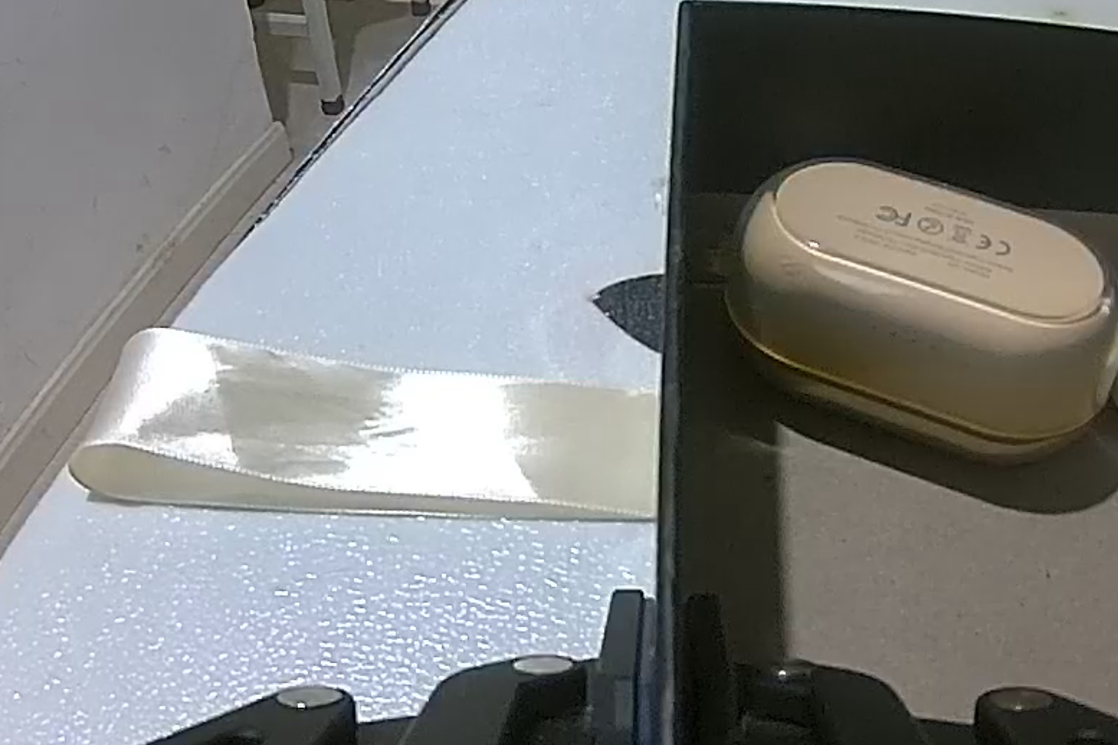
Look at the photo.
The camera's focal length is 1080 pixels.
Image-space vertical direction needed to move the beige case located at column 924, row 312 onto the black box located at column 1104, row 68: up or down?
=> Up.
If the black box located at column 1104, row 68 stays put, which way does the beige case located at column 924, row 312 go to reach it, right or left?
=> Right.
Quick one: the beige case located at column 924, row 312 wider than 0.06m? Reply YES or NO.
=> NO.
